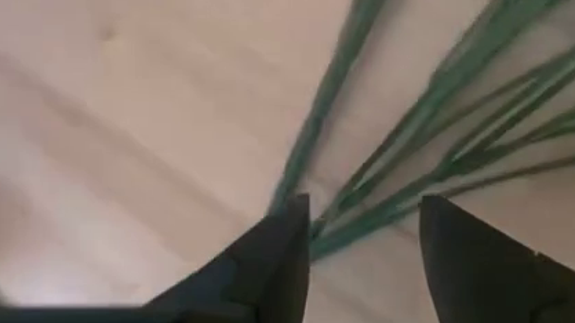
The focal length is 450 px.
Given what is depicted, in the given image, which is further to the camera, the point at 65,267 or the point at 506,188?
the point at 65,267

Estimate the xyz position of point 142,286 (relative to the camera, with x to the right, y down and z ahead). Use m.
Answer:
(-0.046, 0.040, 0.152)

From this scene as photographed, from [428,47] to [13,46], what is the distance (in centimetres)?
14.6

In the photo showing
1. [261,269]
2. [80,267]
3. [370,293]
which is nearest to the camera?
[261,269]

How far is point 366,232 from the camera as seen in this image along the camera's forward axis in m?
0.12

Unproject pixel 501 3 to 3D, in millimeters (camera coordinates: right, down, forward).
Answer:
(51, -38, 101)

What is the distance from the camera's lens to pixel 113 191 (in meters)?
0.15

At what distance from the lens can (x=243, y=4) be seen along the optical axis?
12.7 centimetres

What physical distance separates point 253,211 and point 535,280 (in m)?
0.09

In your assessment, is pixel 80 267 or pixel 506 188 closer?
pixel 506 188

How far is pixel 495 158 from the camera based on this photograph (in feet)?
0.35

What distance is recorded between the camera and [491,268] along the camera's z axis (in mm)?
69

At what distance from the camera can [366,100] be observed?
11.6 centimetres

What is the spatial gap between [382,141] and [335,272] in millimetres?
39

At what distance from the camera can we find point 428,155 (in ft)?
0.37

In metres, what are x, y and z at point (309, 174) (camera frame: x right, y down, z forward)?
(0.006, 0.003, 0.125)

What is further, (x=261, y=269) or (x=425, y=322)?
(x=425, y=322)

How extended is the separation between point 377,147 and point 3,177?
138mm

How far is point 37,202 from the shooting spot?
0.17m

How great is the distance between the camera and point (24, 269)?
0.17 metres

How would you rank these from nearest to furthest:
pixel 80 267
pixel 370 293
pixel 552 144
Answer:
1. pixel 552 144
2. pixel 370 293
3. pixel 80 267

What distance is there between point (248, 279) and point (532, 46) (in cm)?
8.5
